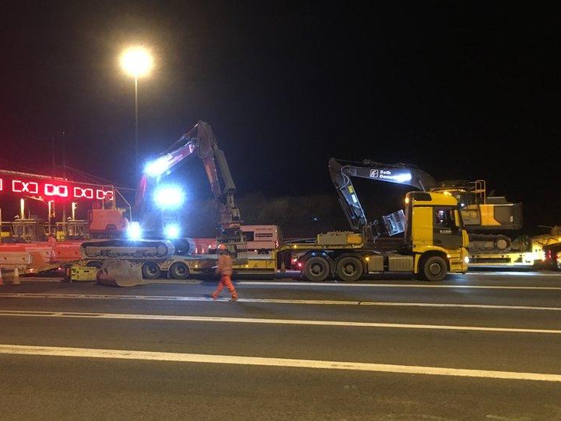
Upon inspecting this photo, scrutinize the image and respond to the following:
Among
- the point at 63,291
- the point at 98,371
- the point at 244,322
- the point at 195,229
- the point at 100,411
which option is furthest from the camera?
the point at 195,229

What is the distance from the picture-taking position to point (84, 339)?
905 cm

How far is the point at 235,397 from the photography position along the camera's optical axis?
6.06 meters

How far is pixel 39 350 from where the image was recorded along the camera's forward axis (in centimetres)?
821

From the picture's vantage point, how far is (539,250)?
22.3 m

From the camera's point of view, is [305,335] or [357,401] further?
[305,335]

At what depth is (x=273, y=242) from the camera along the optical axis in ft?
63.4

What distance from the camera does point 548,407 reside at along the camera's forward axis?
5852 millimetres

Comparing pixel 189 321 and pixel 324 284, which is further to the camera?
pixel 324 284

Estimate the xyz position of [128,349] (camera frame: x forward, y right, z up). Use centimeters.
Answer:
(832, -243, -222)

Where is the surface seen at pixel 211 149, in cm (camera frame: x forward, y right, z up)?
(2021, -267, 235)

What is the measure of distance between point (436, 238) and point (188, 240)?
9709 mm

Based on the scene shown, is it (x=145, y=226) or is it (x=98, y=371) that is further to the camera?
(x=145, y=226)

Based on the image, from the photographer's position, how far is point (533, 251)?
73.1ft

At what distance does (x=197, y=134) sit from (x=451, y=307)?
1204 cm

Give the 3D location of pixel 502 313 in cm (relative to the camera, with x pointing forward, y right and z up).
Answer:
(1186, 480, -223)

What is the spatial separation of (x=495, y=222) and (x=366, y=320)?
1484cm

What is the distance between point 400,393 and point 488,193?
2213cm

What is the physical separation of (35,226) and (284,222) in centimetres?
2144

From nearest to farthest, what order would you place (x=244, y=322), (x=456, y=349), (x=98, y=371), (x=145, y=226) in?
(x=98, y=371)
(x=456, y=349)
(x=244, y=322)
(x=145, y=226)

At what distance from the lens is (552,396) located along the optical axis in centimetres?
621

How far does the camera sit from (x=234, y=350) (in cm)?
831

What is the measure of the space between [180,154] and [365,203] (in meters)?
31.9
